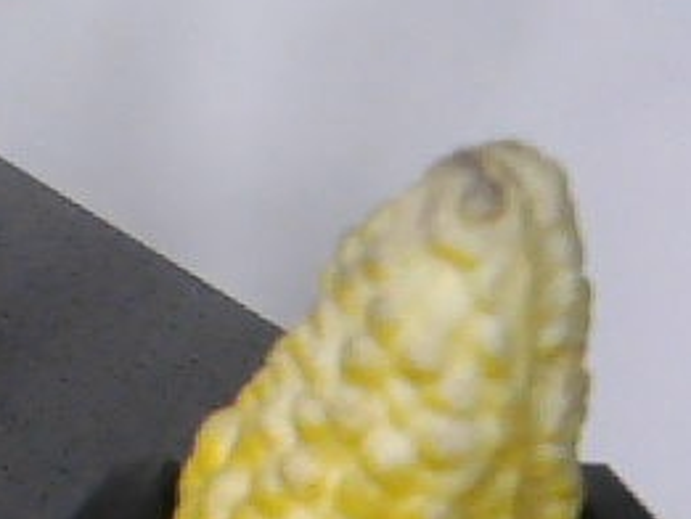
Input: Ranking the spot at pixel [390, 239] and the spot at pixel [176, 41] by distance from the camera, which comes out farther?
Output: spot at pixel [176, 41]
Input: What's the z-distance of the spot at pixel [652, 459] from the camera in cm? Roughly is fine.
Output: 65
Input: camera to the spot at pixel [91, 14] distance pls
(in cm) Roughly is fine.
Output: 75
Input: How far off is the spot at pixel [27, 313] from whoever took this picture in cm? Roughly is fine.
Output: 74
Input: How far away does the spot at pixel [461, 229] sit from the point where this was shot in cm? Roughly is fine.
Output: 10
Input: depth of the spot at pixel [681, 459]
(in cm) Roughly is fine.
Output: 64
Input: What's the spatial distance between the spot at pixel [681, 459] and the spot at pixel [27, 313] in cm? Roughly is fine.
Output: 36
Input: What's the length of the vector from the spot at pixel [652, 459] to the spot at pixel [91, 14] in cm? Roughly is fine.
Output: 39
